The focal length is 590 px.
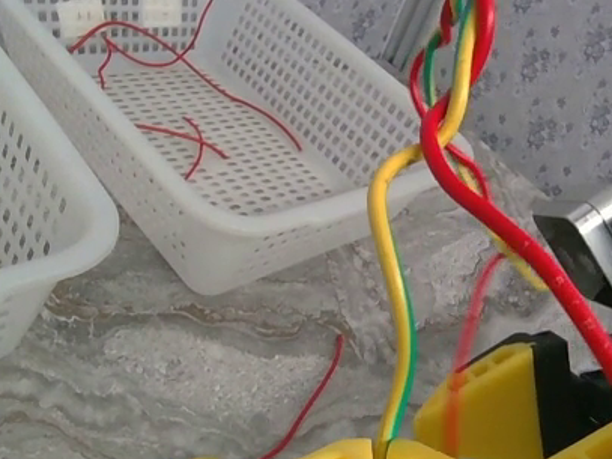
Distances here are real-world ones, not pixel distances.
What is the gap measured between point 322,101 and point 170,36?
0.167 meters

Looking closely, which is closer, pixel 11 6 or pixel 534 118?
pixel 11 6

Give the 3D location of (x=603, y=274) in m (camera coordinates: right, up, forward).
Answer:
(0.099, -0.015, 0.186)

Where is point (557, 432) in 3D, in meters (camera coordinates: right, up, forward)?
(0.109, -0.089, 0.244)

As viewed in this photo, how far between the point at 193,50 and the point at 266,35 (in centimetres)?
8.3

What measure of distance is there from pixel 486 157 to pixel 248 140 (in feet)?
1.031

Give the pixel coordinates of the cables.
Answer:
[445, 118]

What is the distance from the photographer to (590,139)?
0.701 m

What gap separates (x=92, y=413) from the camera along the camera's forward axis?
321mm

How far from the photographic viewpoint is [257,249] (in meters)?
0.360

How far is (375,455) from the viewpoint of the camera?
82 millimetres

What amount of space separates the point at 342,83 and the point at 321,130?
1.85 inches

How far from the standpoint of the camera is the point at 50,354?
34.0 cm

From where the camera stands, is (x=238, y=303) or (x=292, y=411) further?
(x=238, y=303)

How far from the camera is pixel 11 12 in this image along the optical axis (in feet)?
1.282

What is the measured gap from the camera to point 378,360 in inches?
16.13

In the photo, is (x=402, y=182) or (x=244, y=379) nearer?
(x=244, y=379)

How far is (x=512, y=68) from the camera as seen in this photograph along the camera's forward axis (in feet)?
2.503
